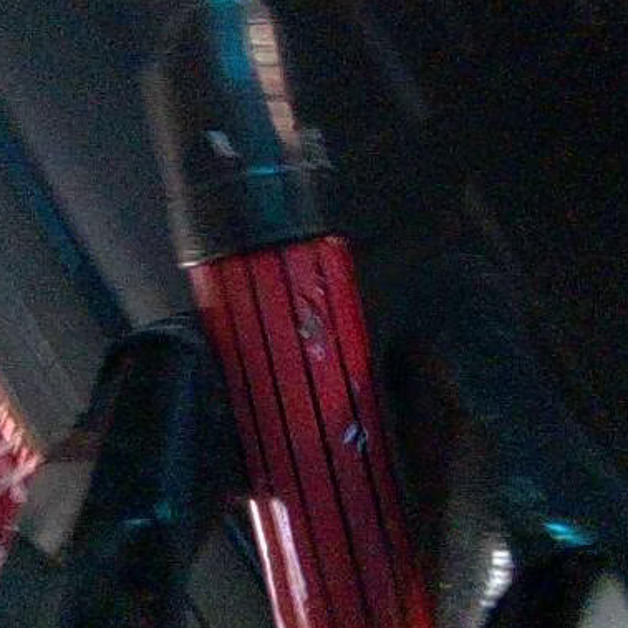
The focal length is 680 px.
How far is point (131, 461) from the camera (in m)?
0.065
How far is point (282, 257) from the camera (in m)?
0.081
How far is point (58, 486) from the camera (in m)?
0.067
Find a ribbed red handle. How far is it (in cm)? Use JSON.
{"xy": [282, 307], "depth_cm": 8.1}
